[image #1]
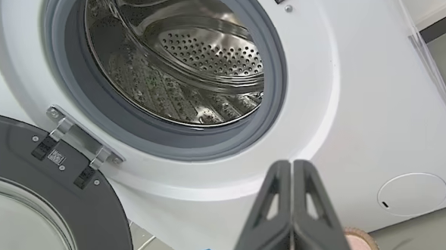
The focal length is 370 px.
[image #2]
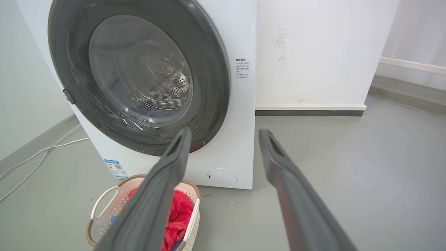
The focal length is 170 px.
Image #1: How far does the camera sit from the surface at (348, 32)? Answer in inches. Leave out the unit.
16.9
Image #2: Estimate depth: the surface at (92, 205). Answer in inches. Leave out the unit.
26.8
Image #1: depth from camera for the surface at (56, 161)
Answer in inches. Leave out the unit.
24.2
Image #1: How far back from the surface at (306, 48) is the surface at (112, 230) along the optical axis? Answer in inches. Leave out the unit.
6.4
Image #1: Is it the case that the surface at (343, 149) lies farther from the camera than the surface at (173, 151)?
nope
